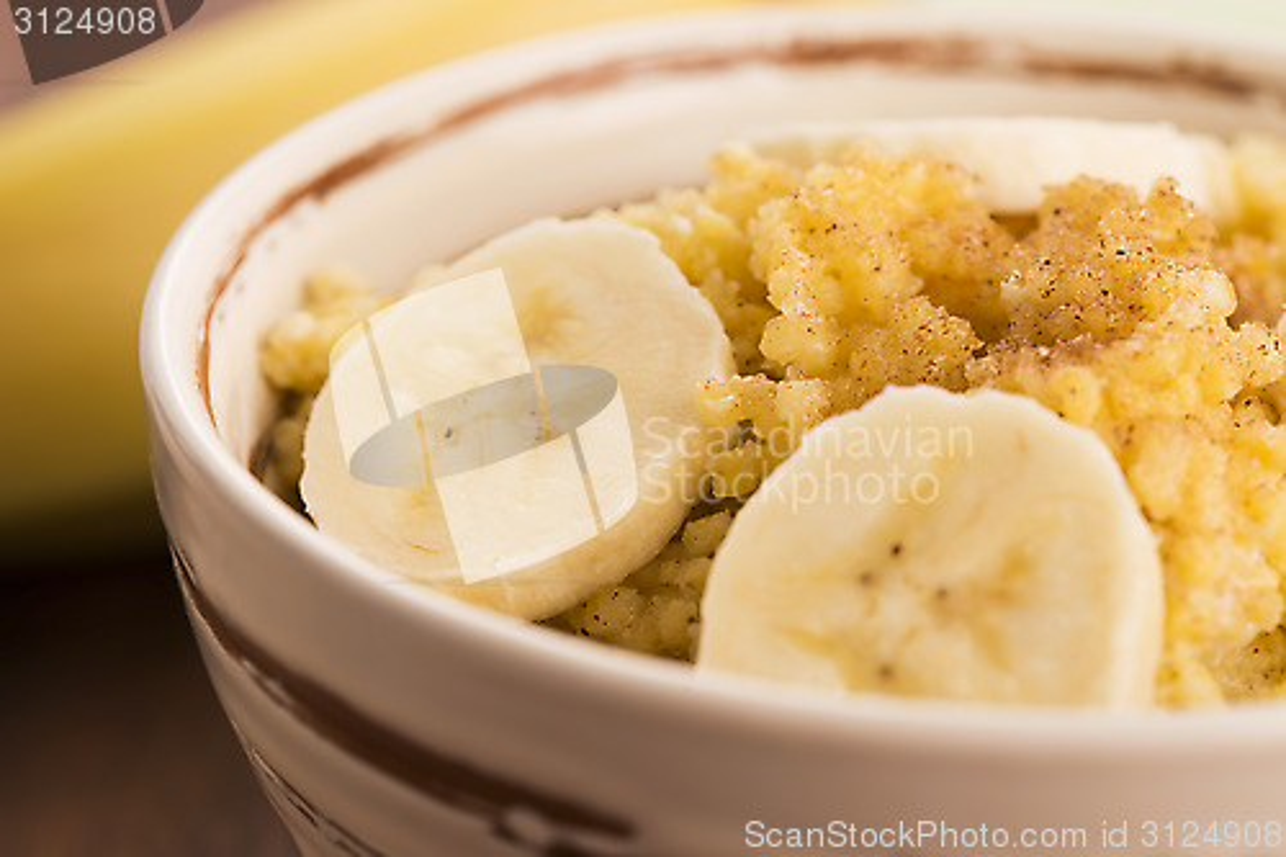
From this vantage point, how far off is the sliced banana piece at pixel 1030,153? Reply in plain English.
I'd say 15.4 cm.
the camera and pixel 1107,50 more than 37 cm apart?
no
Report the depth value at pixel 387,644. Reply in plain English.
Roughly 11.2 cm from the viewpoint.
